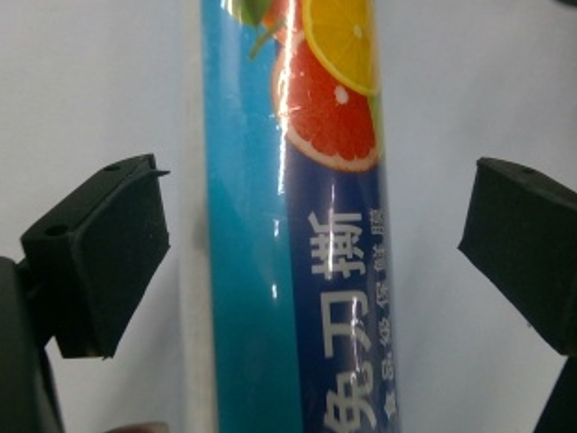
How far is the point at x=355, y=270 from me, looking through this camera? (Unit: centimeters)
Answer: 8.8 centimeters
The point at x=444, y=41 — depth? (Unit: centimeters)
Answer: 16.3 centimeters
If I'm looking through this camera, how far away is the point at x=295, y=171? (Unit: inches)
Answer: 3.4 inches
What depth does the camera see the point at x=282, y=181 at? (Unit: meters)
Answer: 0.086 meters
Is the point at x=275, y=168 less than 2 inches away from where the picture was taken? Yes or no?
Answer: No
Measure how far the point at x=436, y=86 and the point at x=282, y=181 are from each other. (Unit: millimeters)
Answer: 105 millimeters
